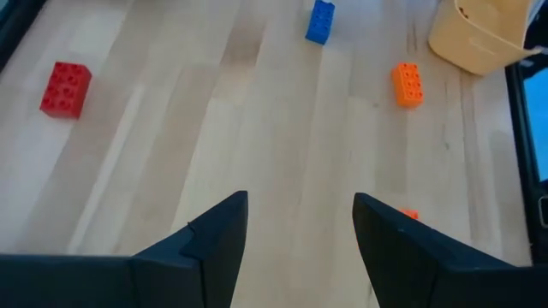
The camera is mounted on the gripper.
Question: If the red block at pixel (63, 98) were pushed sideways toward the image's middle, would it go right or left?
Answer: right

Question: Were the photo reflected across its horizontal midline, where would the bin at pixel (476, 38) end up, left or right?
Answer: right

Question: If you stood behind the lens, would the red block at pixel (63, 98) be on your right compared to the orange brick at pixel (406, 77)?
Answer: no

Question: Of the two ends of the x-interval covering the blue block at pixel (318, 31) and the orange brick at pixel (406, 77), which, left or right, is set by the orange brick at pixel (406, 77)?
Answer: right

